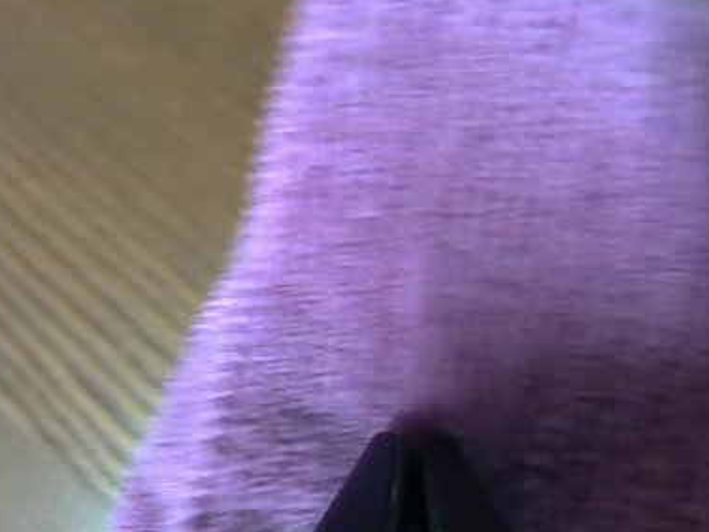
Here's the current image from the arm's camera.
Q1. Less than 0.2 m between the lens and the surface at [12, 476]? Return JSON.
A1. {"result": false}

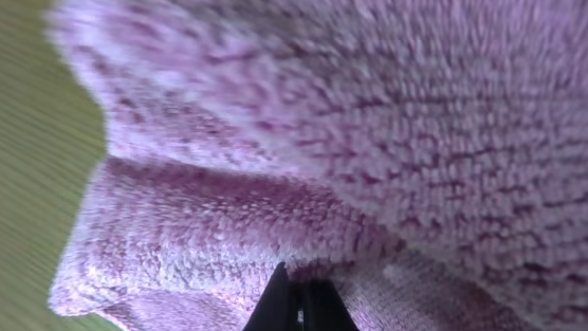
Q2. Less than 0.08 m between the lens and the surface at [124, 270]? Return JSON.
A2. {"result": false}

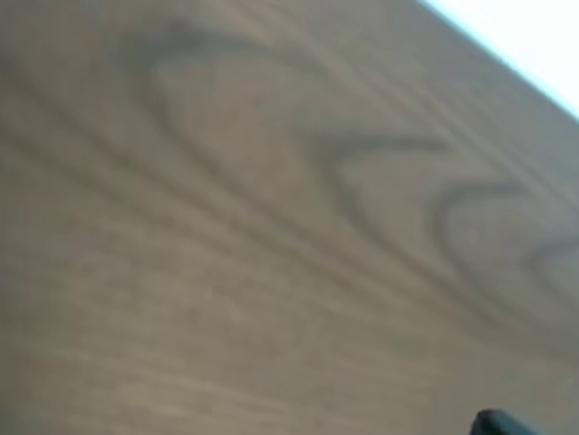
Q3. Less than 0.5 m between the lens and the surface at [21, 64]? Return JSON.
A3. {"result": true}

